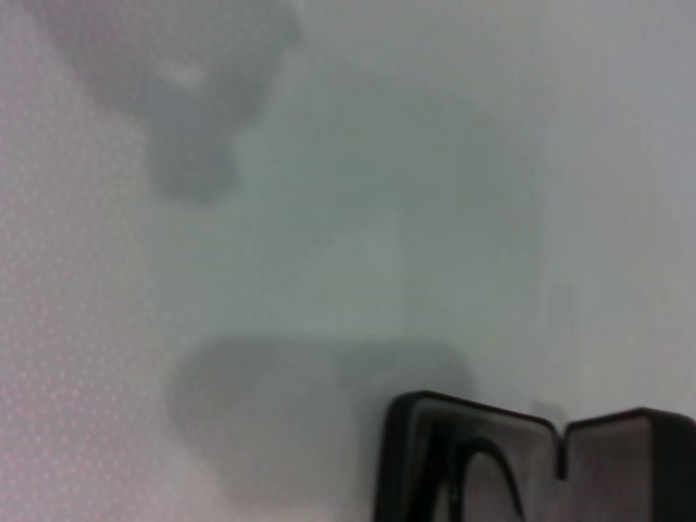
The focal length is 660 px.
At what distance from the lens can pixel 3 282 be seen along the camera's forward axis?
160 millimetres

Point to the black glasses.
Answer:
[484, 469]

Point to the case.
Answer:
(468, 408)
